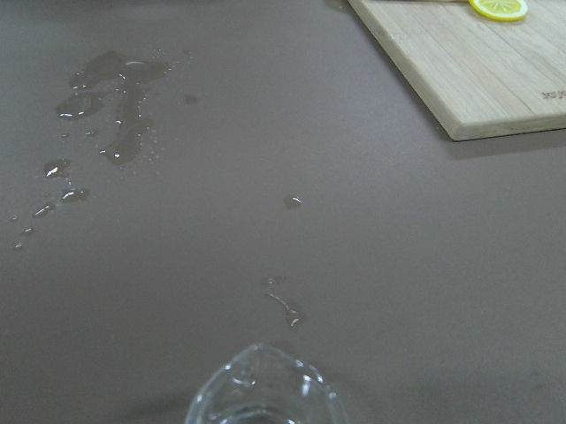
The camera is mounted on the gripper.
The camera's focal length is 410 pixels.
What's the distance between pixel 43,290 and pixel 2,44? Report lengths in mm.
They're about 321 millimeters apart.

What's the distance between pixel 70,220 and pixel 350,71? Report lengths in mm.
They're about 273 millimeters apart.

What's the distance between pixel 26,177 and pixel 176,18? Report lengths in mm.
They're about 267 millimeters apart.

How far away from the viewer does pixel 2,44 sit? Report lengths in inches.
That's 16.2 inches.

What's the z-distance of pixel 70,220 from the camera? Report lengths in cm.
It's 25.8 centimeters away.

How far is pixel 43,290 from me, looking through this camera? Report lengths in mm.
Depth: 224 millimeters.

